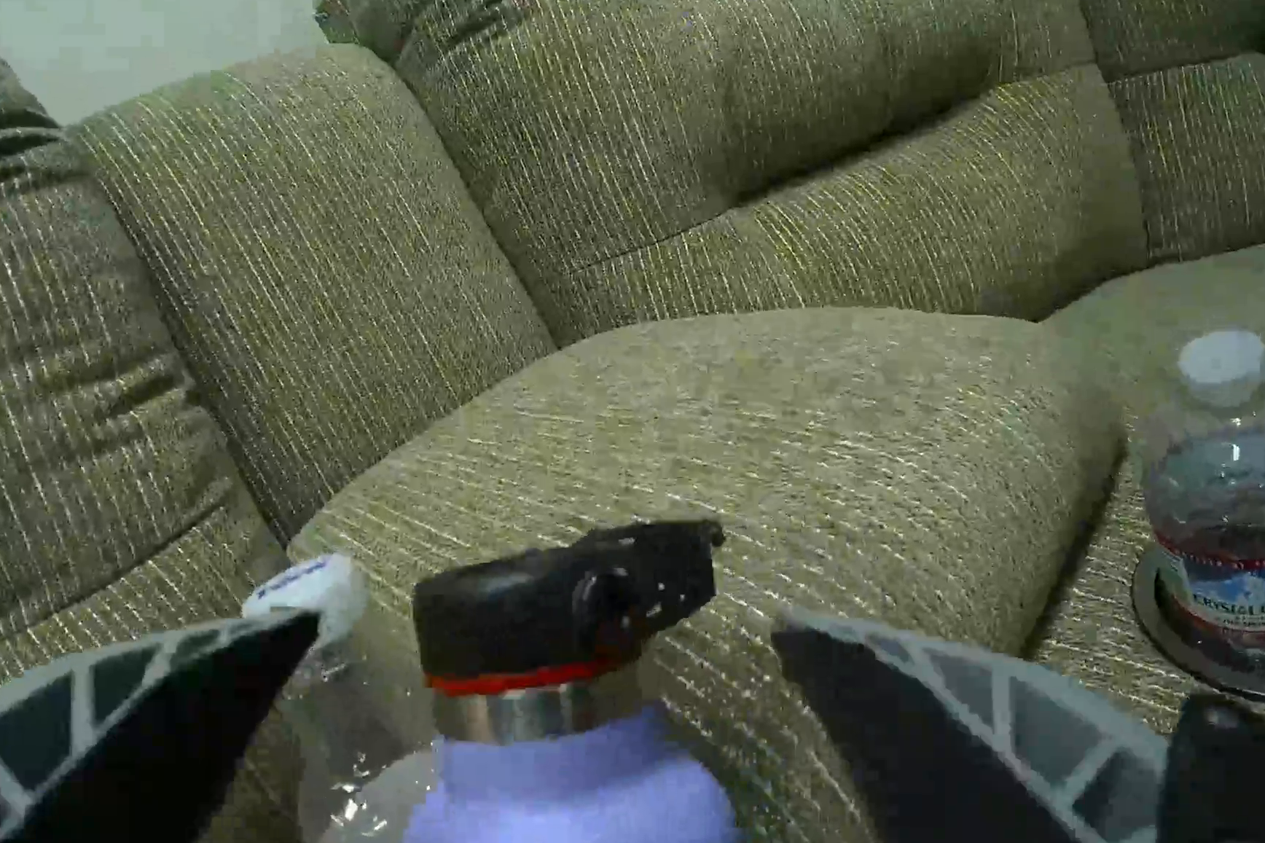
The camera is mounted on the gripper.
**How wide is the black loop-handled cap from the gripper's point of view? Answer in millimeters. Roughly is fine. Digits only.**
23

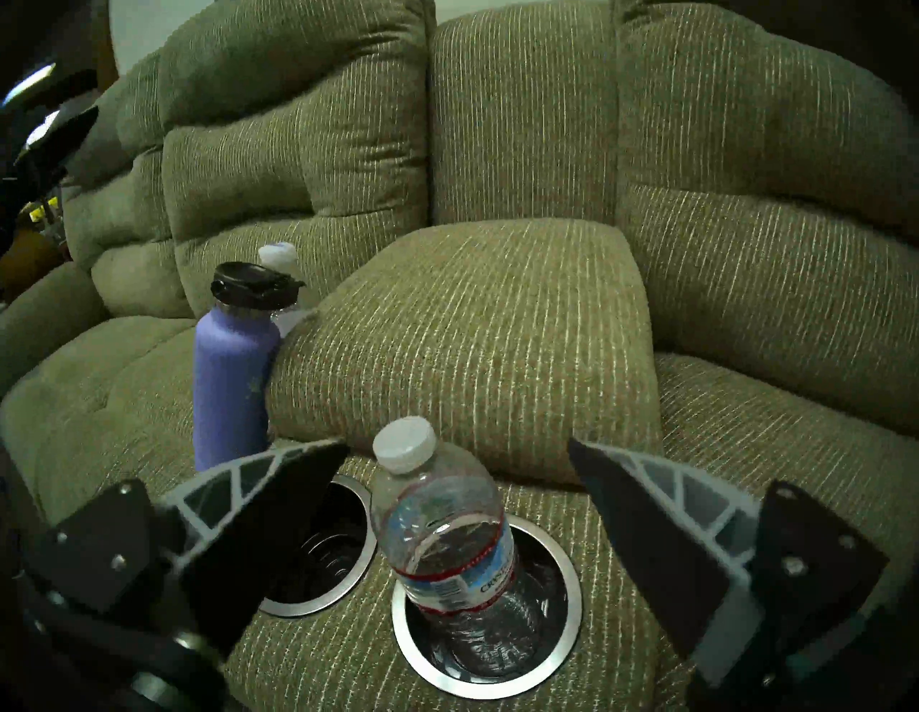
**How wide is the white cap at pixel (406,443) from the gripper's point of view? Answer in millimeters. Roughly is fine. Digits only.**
26

